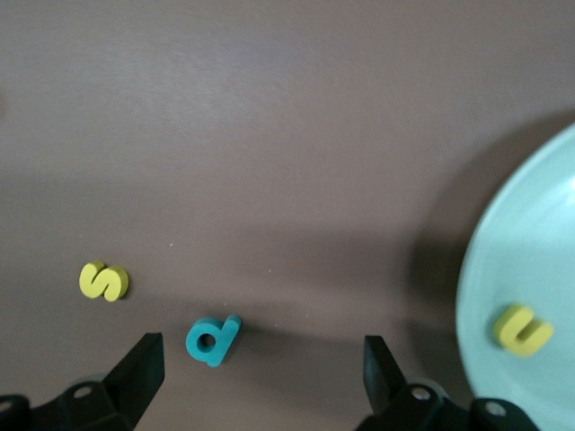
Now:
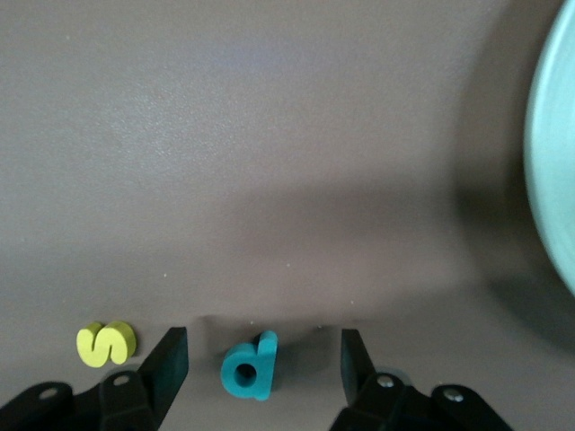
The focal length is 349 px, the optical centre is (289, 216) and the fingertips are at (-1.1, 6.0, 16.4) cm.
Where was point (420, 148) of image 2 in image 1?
[398, 220]
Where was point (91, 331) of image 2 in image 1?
[95, 268]
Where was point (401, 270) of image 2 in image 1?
[352, 303]
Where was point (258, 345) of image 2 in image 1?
[224, 323]
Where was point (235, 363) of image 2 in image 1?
[201, 331]
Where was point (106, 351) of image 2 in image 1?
[103, 287]
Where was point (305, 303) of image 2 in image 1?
[271, 303]
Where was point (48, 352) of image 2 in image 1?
[53, 273]
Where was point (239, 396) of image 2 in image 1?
[195, 358]
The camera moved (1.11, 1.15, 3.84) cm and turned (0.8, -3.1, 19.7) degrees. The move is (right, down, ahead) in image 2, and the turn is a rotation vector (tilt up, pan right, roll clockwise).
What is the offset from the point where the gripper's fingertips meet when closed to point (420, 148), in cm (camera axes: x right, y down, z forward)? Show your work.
In image 1: (398, 220)
Lens distortion: small
Without the rotation = (398, 220) rotated by (-0.8, 3.1, -19.7) degrees = (414, 184)
Parallax in y = 184 − 148 = 36 px
Pixels from centre = 184 − 216 = -32 px
Depth = (focal length × move down − pixels from centre × move ahead) ÷ parallax = (349 × 1.15 − (-32) × 3.84) ÷ 36 = (401.35 − (-122.88)) ÷ 36 = 524.23 ÷ 36 = 14.6 cm
Right of the camera = (x − centre x) × depth ÷ focal length = (420 − 289) × 14.6 ÷ 349 = 5.5 cm
Down from the camera = (y − centre y) × depth ÷ focal length = (148 − 216) × 14.6 ÷ 349 = -2.8 cm
From the fingertips = (right, down, depth) − fingertips = (5.5, -2.8, 14.6) − (-1.1, 6.0, 16.4) = (6.6, -8.8, -1.8) cm
If I closed now, would that point be between the fingertips? no
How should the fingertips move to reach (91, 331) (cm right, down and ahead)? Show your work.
In image 1: (95, 268)
Lens distortion: small
Without the rotation = (95, 268) rotated by (-0.8, 3.1, -19.7) degrees = (147, 329)
Parallax in x = 147 − 91 = 56 px
Pixels from centre = 147 − 289 = -142 px
Depth = (focal length × move right − pixels from centre × move ahead) ÷ parallax = (349 × 1.11 − (-142) × 3.84) ÷ 56 = (387.39 − (-545.28)) ÷ 56 = 932.67 ÷ 56 = 16.7 cm
Right of the camera ≈ -9.7 cm
Down from the camera ≈ 5.5 cm
From the fingertips = (right, down, depth) − fingertips = (-9.7, 5.5, 16.7) − (-1.1, 6.0, 16.4) = (-8.6, -0.5, 0.3) cm
If I closed now, would that point be between the fingertips? no
